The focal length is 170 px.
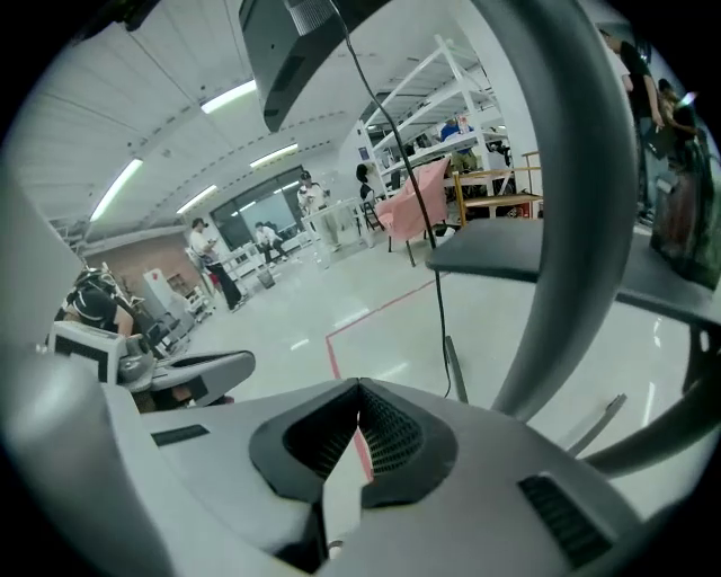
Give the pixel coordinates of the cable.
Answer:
[438, 295]

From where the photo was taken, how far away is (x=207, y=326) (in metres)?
2.423

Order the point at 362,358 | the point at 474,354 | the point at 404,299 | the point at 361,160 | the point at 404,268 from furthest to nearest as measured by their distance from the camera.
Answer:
the point at 361,160, the point at 404,268, the point at 404,299, the point at 362,358, the point at 474,354

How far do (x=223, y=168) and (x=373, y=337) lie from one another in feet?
15.821

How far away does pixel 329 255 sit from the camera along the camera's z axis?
296.3cm

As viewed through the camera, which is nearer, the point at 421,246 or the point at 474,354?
the point at 474,354

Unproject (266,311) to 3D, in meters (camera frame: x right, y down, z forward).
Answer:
(-1.157, 0.220, 1.927)

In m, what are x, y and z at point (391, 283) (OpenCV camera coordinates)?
(0.263, -0.087, 1.434)

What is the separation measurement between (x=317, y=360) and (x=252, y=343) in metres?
0.869

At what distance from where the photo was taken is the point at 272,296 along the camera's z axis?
2.290 m

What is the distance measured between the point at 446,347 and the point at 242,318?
2.427 meters

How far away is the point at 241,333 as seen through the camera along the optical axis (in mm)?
1688

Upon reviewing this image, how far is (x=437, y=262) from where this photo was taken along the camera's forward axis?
168mm

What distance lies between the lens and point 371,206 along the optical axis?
117.15 inches

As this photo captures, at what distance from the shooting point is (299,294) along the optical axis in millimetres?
1970

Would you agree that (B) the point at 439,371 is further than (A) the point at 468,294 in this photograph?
No

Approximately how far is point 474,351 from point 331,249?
2.979 metres

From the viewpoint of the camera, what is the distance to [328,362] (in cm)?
94.6
